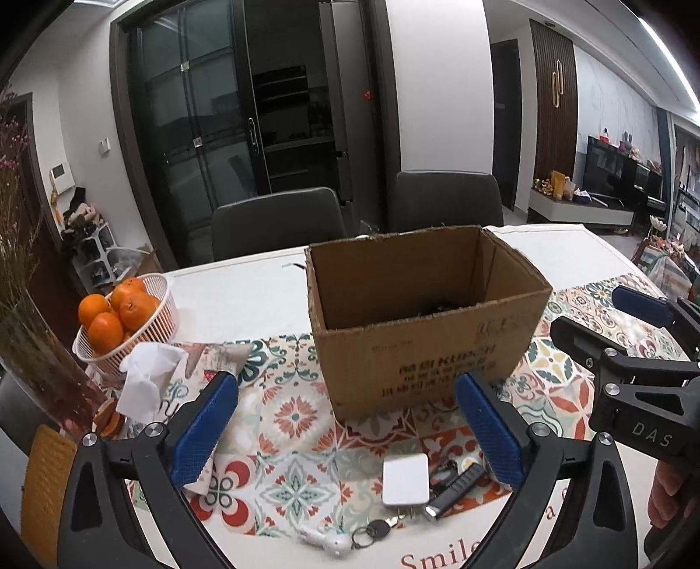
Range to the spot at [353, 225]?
It's roughly 1.74 m from the lens.
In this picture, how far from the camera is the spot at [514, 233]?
Around 0.61 m.
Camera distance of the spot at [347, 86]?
I'd say 1.16 m.
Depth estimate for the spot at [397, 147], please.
It's roughly 1.21 m from the lens.
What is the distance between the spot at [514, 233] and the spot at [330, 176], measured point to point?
Roughly 2.85 m.
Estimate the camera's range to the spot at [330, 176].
3.05 m, roughly.
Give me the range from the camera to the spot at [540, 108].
1.58 m or so.
